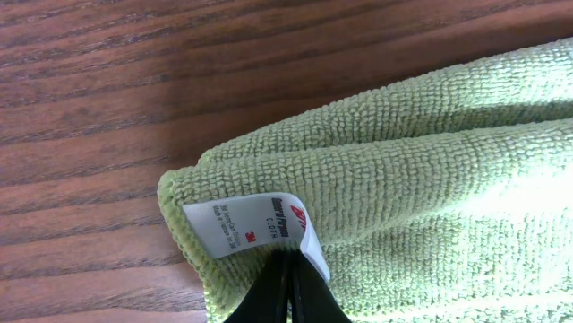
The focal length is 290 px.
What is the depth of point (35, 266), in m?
0.099
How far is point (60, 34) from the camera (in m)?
0.084
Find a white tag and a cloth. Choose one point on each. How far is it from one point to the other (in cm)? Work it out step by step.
White tag: at (242, 222), depth ≈ 7.8 cm
Cloth: at (424, 166), depth ≈ 7.4 cm
Offset in the image plane ≈ 5.0 cm
Depth offset = 7.8 − 7.4 = 0.4 cm
Straight-line distance = √(offset in the image plane² + depth offset²) = √(5.0² + 0.4²) = 5.0 cm
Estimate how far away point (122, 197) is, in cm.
9.4
